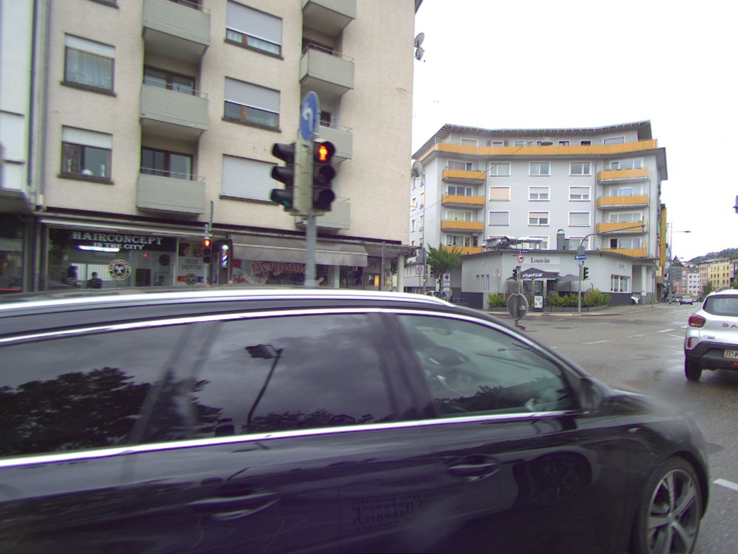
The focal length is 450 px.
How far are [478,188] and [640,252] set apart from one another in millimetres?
18863

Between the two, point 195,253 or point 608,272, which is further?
point 608,272

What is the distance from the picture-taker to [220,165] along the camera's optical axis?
17799mm

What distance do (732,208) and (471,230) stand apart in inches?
1185

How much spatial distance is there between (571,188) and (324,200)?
170 ft

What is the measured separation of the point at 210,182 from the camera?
689 inches

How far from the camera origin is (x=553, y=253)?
35.4 metres

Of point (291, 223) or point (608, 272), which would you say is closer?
point (291, 223)

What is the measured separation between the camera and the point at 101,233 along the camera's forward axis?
634 inches

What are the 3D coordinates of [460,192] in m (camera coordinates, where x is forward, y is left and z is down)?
(50.99, -10.42, -9.21)

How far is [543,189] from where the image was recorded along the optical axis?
51306 mm

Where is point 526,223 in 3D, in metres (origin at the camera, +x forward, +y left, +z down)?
(51.46, -18.32, -5.89)

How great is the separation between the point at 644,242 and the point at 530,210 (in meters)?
12.6

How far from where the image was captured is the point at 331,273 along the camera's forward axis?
66.6 ft

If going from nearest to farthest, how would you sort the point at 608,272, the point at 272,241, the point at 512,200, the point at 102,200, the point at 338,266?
the point at 102,200 < the point at 272,241 < the point at 338,266 < the point at 608,272 < the point at 512,200

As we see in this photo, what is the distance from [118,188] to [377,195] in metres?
10.3

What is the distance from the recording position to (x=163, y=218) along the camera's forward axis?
17.0m

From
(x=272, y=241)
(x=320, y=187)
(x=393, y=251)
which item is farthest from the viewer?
(x=393, y=251)

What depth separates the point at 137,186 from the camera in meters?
15.4

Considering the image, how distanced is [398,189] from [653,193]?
4475cm

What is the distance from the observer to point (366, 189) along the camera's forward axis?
20.9 metres

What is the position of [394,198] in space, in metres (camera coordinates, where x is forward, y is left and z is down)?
(21.64, -1.26, -3.60)

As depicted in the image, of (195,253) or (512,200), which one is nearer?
(195,253)
